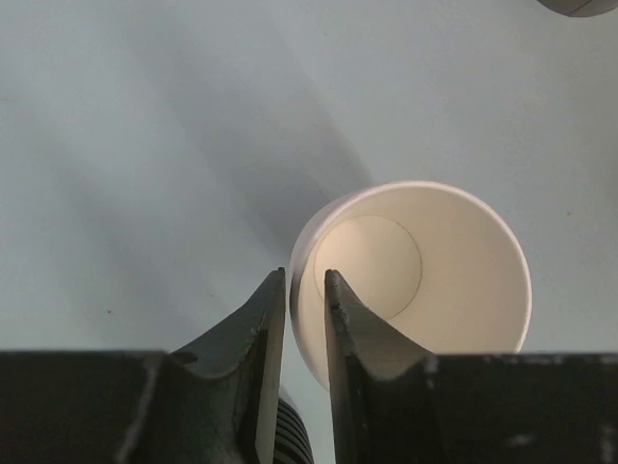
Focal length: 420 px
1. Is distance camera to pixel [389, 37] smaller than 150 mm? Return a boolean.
False
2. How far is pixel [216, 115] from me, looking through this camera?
Approx. 290 mm
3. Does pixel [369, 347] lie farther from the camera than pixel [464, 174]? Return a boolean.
False
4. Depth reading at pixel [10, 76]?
Approx. 281 mm
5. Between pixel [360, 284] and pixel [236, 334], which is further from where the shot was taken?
Pixel [360, 284]
